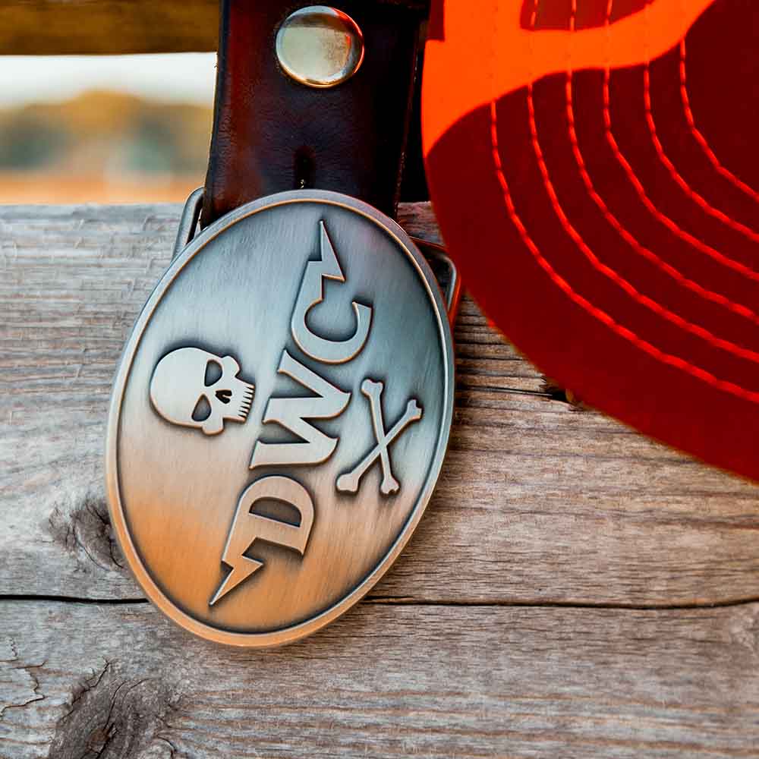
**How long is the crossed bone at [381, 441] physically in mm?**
22

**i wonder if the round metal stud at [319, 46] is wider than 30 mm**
No.

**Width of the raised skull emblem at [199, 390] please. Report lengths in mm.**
15

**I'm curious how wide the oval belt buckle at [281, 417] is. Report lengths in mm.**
66

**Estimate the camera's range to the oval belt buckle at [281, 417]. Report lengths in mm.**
260

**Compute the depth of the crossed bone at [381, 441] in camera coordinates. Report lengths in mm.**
261

